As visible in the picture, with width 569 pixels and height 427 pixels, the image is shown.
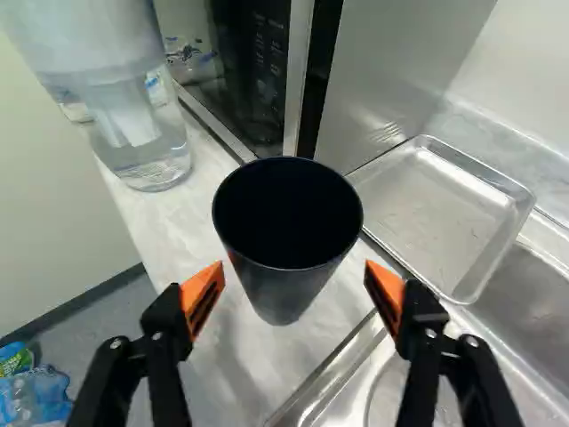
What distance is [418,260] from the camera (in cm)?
29.7

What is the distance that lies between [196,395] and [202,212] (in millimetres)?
653

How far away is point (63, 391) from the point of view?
0.81 m

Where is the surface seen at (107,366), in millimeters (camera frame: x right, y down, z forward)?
(-85, 66, 96)

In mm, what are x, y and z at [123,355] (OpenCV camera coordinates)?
(-83, 66, 103)

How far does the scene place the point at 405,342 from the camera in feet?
0.39

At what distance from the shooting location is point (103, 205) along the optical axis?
75.9 centimetres

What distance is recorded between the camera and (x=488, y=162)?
418 mm

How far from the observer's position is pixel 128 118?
0.24 metres

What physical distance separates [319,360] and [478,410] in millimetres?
162

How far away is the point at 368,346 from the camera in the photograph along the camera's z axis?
0.23 m

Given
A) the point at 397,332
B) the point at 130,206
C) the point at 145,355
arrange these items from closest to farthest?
the point at 145,355 → the point at 397,332 → the point at 130,206

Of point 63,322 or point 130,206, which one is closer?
point 130,206

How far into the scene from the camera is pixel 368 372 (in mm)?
220

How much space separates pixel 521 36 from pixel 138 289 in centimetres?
150.4

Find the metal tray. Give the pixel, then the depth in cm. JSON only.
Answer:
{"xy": [444, 213], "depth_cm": 35.9}

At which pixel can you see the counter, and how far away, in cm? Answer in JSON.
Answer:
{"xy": [226, 348], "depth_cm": 22.2}

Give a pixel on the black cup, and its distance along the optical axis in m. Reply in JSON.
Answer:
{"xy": [289, 289], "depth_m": 0.120}

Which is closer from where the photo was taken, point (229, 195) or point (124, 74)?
point (229, 195)

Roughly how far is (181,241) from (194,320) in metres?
0.18
